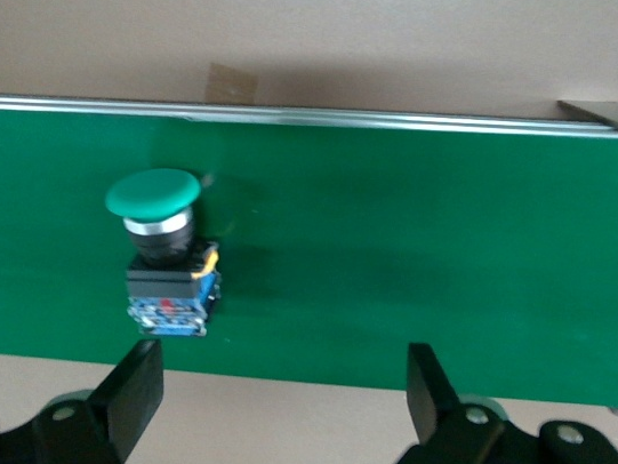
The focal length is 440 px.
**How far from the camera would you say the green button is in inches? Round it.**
7 in

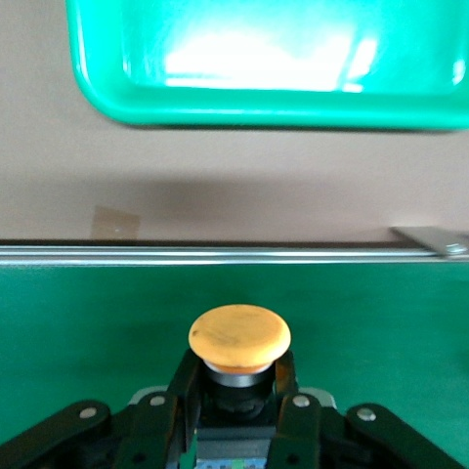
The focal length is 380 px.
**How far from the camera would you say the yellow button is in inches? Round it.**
5 in

